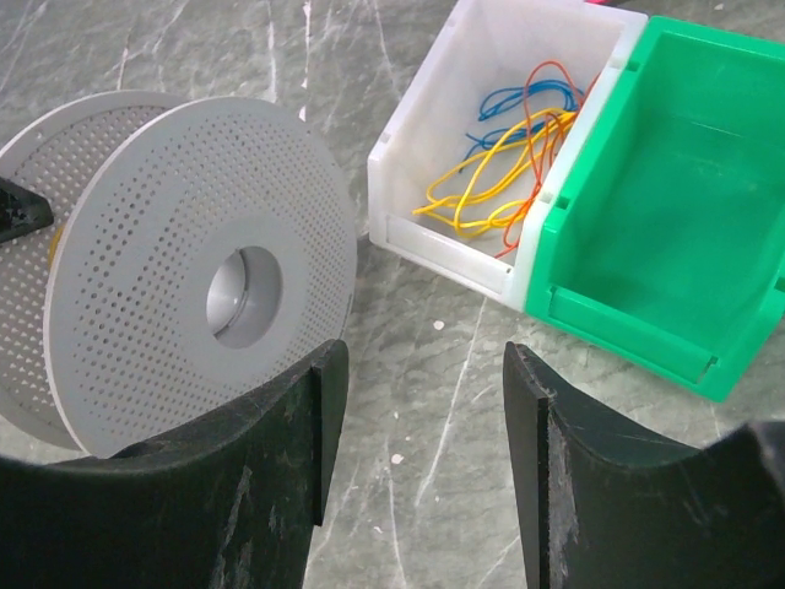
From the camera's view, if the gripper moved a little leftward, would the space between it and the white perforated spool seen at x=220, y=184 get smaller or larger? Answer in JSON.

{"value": "smaller"}

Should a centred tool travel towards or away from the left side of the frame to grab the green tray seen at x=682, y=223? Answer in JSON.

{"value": "away from"}

